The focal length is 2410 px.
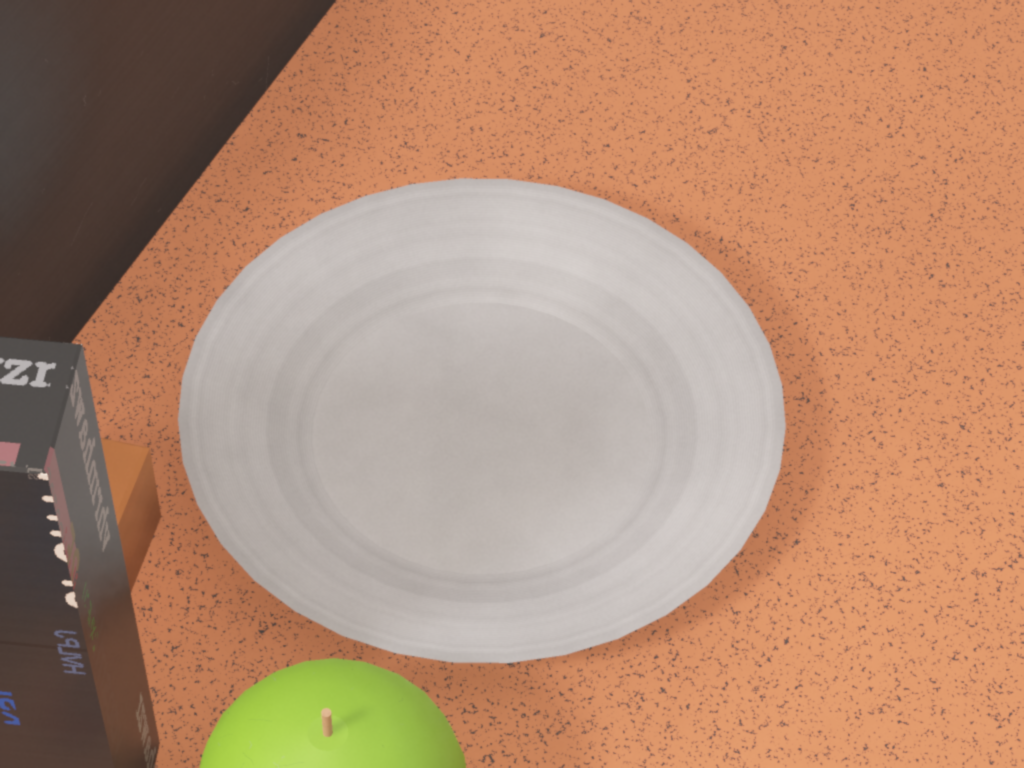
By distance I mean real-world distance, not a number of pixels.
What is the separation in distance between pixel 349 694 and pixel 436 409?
151 mm

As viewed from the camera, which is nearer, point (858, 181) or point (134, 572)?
point (134, 572)

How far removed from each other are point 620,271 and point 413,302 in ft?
0.221

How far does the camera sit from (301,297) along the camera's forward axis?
0.764 m

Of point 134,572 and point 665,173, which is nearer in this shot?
point 134,572

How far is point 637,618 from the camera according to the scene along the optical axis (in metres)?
0.686

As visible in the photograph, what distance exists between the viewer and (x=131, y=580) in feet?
2.318

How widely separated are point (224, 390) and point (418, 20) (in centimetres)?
18.8

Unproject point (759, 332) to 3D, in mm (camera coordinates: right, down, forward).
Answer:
(77, -16, 751)

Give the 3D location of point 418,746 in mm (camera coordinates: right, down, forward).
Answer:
(-24, 92, 613)

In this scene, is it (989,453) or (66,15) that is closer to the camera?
(66,15)

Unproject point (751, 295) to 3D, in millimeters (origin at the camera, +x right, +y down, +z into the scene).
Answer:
(78, -29, 785)

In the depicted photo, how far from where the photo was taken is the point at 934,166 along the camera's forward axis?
822 millimetres

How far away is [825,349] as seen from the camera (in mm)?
772

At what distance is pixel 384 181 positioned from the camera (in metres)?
0.812

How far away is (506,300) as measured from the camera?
0.776m

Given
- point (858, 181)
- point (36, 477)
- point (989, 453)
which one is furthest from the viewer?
point (858, 181)

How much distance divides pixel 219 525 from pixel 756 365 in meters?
0.173

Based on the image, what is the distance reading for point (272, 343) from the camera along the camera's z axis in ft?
2.471

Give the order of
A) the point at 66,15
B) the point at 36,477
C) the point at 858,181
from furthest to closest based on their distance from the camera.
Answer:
the point at 858,181
the point at 66,15
the point at 36,477

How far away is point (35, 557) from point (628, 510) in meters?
0.234

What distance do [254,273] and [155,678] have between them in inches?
5.50

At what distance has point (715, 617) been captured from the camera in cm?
70.9
